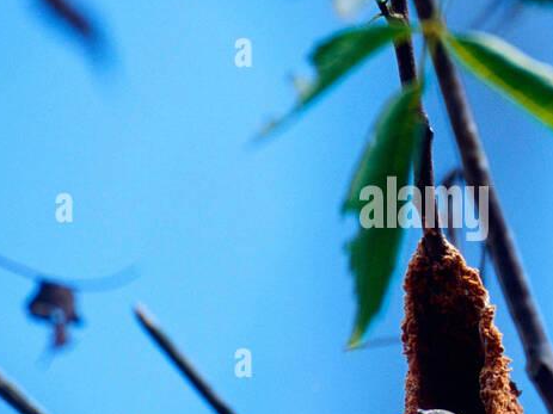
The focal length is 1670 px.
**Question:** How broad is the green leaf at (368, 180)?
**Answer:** About 1.9 cm across.

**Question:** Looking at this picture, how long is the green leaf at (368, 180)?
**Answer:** 7.8 cm.

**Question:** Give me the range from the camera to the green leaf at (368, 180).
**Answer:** Estimated at 50.2 cm.

